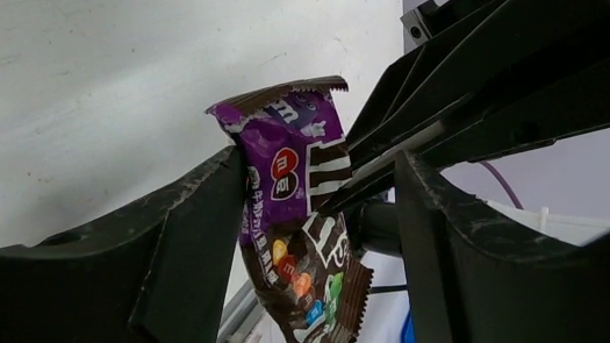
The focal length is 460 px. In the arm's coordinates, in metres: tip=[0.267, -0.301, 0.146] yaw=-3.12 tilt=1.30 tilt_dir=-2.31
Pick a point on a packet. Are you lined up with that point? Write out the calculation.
Packet: pixel (311, 285)
Spot straight below the gripper: (313, 157)
Error right in the image ≈ 0.009 m
Error up in the image ≈ -0.050 m
Image right, in the arm's axes = (cos(yaw), sin(yaw)) = (cos(-3.12), sin(-3.12)) = (-1.000, -0.022)
Image up, in the arm's axes = (-sin(yaw), cos(yaw)) = (0.022, -1.000)
Move = error right × image right + error up × image up = 0.009 × (-1.000, -0.022) + (-0.050) × (0.022, -1.000) = (-0.010, 0.050) m
Goal = tip + move = (0.267, -0.301) + (-0.010, 0.050) = (0.257, -0.251) m
Length of the move = √((-0.010)² + 0.050²) = 0.051 m
Lined up (within 0.02 m)? 0.051 ≥ 0.02, so no
